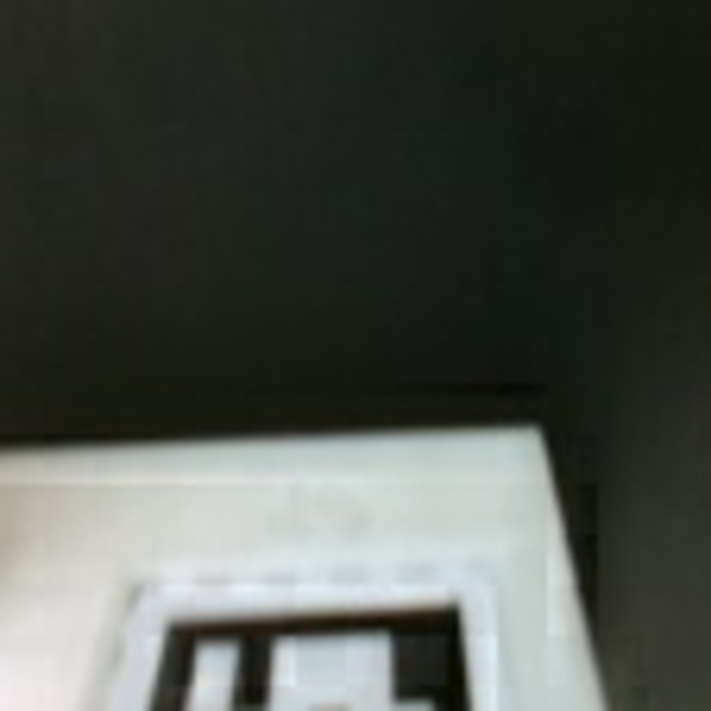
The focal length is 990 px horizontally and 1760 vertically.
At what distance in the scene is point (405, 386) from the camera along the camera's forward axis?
92 millimetres

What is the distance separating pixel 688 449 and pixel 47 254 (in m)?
0.060

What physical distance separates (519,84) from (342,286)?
1.9cm

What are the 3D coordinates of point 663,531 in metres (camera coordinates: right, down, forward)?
(0.030, 0.010, 0.095)

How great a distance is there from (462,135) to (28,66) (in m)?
0.037

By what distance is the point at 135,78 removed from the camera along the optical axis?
8.7cm

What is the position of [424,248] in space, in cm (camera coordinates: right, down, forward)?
(0.6, -0.5, 9.0)

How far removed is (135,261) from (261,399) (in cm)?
1.3

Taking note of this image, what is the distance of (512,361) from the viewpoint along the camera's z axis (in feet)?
0.300

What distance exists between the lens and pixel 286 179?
8.8cm

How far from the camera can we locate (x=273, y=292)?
90mm

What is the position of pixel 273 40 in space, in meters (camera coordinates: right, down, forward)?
(-0.007, -0.015, 0.086)

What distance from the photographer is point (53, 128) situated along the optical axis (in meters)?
0.087

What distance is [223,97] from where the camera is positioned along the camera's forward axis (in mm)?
87

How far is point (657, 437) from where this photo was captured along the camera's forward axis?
3.66 inches

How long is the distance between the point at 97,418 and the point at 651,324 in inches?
2.01

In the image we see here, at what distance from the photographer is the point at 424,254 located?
9.0 cm
